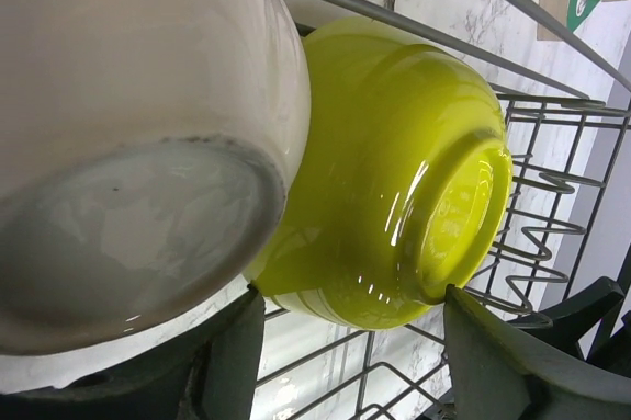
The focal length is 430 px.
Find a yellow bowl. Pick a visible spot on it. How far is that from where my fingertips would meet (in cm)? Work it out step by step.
Where the fingertips would meet: at (352, 300), depth ≈ 14.9 cm
Yellow bowl: at (395, 168), depth ≈ 10.0 cm
Ahead = object depth − fingertip depth = 10.0 − 14.9 = -4.9 cm
Right of the fingertips ≈ 1.1 cm
Down from the fingertips ≈ -3.7 cm
Total distance = √(ahead² + right² + down²) = √((-4.9)² + 1.1² + (-3.7)²) = 6.2 cm
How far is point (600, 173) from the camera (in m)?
0.632
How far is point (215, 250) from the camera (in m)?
0.079
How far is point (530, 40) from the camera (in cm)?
31.8
